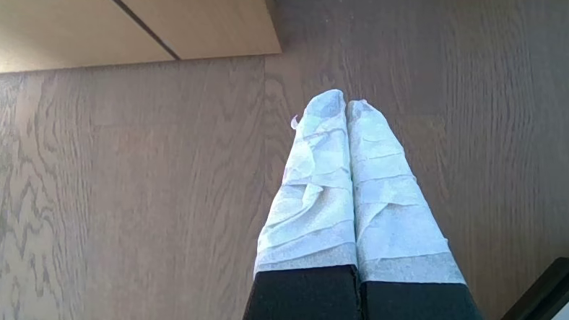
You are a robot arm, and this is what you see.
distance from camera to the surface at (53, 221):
71.0 cm
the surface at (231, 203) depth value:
69.7 cm
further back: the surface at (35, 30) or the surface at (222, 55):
the surface at (222, 55)
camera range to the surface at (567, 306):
41.2 cm
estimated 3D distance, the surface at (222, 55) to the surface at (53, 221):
34.9 cm
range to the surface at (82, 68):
73.3 cm
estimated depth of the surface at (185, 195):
70.1 cm
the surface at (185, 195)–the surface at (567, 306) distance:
49.2 cm
